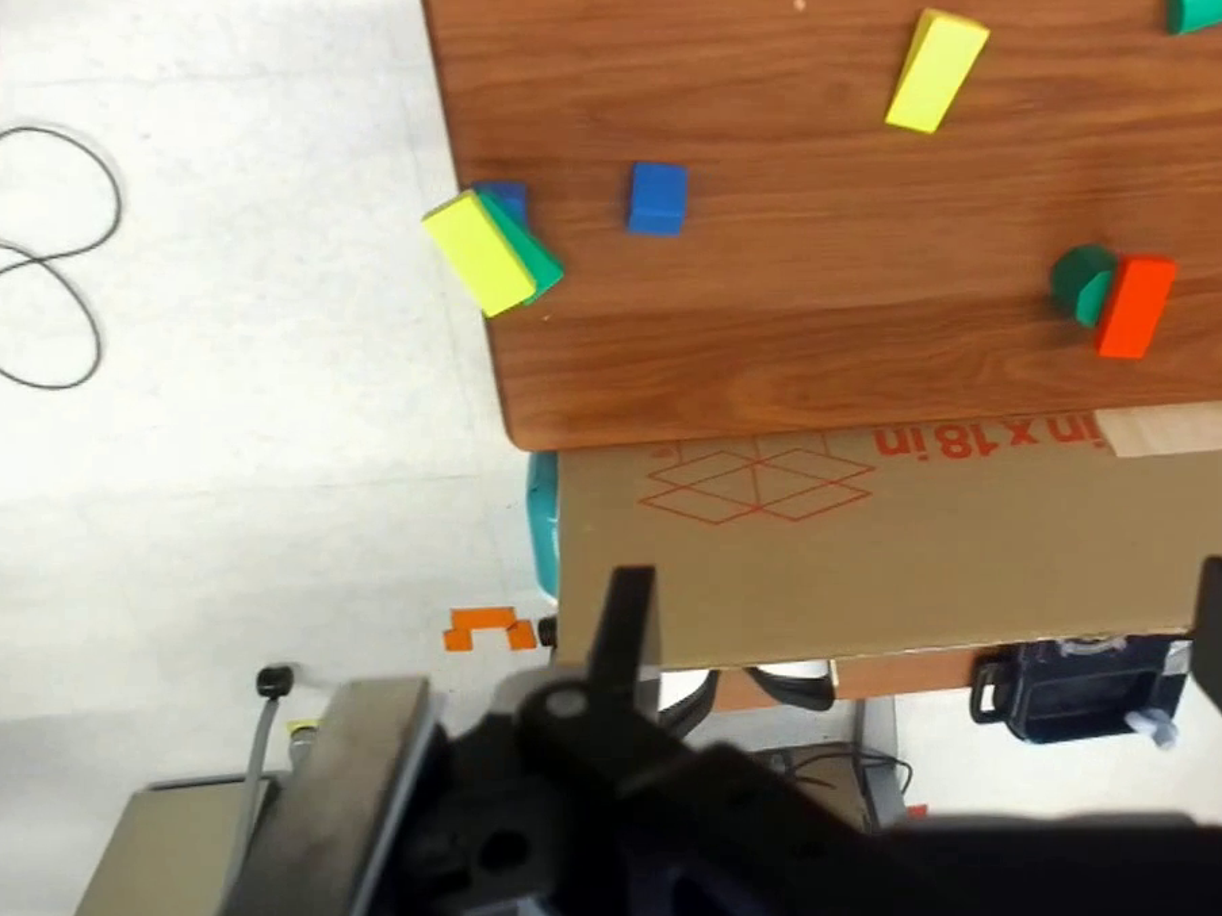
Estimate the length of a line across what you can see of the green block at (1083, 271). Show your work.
Actual size ~ 4.4 cm
Endpoints: (1068, 313), (1094, 245)
Size in the image = sqrt((1094 - 1068)**2 + (313 - 245)**2) = 73 px
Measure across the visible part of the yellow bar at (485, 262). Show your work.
Actual size ~ 5.8 cm
Endpoints: (446, 205), (514, 304)
Size in the image = sqrt((514 - 446)**2 + (304 - 205)**2) = 120 px
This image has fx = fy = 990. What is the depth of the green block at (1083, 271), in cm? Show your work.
Depth = focal length * actual size / size in the image = 990 * 4.4 / 73 = 59.7 cm
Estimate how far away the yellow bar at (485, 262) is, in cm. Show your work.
Depth = focal length * actual size / size in the image = 990 * 5.8 / 120 = 47.9 cm
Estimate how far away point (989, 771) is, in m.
1.993
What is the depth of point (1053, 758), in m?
1.991
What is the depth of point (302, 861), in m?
0.088
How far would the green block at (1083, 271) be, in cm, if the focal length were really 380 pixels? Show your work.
Depth = focal length * actual size / size in the image = 380 * 4.4 / 73 = 22.9 cm
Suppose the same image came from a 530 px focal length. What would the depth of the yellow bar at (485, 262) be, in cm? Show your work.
Depth = focal length * actual size / size in the image = 530 * 5.8 / 120 = 25.6 cm
